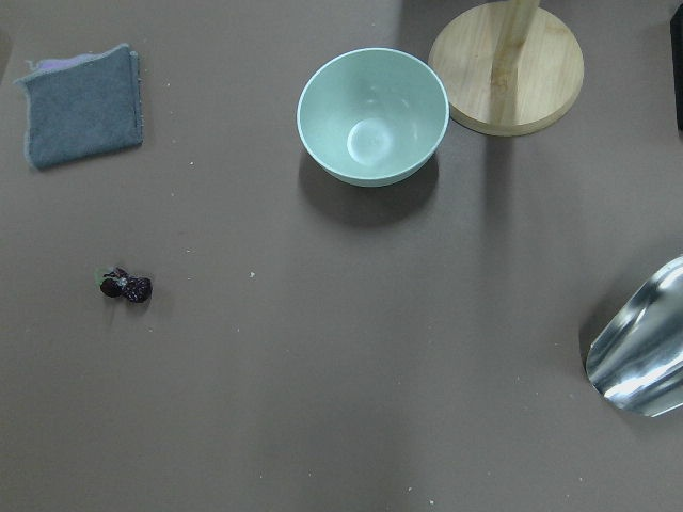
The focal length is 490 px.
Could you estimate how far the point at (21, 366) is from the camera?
Approximately 462 millimetres
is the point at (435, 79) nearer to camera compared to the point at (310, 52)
Yes
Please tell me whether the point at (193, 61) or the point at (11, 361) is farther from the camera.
The point at (193, 61)
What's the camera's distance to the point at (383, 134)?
Approximately 480 millimetres
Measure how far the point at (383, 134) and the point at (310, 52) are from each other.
Approximately 134 millimetres
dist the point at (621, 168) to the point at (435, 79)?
Approximately 192 millimetres
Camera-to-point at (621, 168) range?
Approximately 456 millimetres
